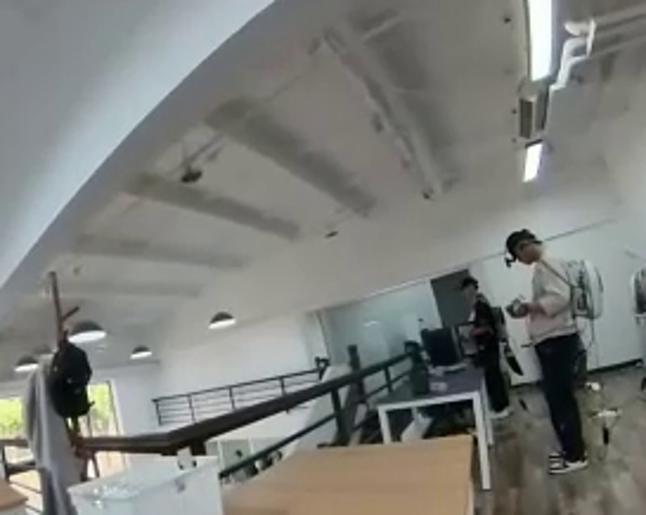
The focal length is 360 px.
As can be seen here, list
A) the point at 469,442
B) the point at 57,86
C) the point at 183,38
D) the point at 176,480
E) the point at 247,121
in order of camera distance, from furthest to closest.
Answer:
the point at 247,121 → the point at 57,86 → the point at 469,442 → the point at 183,38 → the point at 176,480

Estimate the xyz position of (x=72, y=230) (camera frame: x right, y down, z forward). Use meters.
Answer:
(-1.280, -0.211, 1.588)

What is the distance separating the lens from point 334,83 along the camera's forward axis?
10.967ft

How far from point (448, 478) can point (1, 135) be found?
3.248 meters

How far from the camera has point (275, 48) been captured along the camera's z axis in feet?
3.743

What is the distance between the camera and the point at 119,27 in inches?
52.35

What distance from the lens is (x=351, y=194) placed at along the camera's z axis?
5615 millimetres

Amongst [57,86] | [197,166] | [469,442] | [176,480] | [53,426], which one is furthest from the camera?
[197,166]

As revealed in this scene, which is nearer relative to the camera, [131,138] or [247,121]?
[131,138]

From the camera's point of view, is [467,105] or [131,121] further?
[467,105]

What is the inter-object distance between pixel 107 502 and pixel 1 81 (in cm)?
298.8

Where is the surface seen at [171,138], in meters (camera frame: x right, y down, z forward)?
(-0.552, -0.493, 1.325)

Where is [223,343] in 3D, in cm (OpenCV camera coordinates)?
(-163.0, 144.4, 579.6)

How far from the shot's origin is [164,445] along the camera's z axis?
3.462 feet

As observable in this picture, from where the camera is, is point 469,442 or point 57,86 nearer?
point 469,442

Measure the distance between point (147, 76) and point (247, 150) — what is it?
2.713m

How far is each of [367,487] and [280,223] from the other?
505.9cm

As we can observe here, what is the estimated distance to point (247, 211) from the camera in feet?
16.836

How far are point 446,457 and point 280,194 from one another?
4.288 m

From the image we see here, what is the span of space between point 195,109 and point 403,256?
5150 millimetres

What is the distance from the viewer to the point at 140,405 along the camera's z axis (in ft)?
15.867

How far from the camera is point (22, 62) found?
1.839 metres

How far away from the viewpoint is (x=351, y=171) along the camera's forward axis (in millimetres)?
4965
